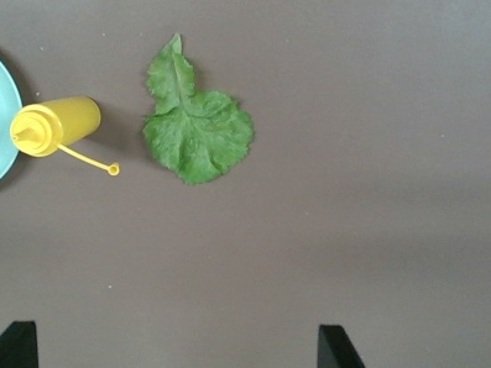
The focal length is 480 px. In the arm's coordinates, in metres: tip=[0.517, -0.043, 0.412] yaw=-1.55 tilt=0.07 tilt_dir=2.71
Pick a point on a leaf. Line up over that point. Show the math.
Leaf: at (198, 133)
Where the gripper would land: (211, 149)
Offset right in the picture ~ -0.016 m
Offset up in the picture ~ 0.019 m
Picture right, in the arm's axes = (cos(yaw), sin(yaw)) = (cos(-1.55), sin(-1.55)) = (0.021, -1.000)
Picture up, in the arm's axes = (-sin(yaw), cos(yaw)) = (1.000, 0.021)
Move = offset right * picture right + offset up * picture up = -0.016 * (0.021, -1.000) + 0.019 * (1.000, 0.021) = (0.019, 0.016) m
Target = tip + move = (0.517, -0.043) + (0.019, 0.016) = (0.536, -0.027) m
Length of the move = sqrt(0.019**2 + 0.016**2) = 0.025 m
Lined up already (within 0.02 m)? 0.025 >= 0.02, so no
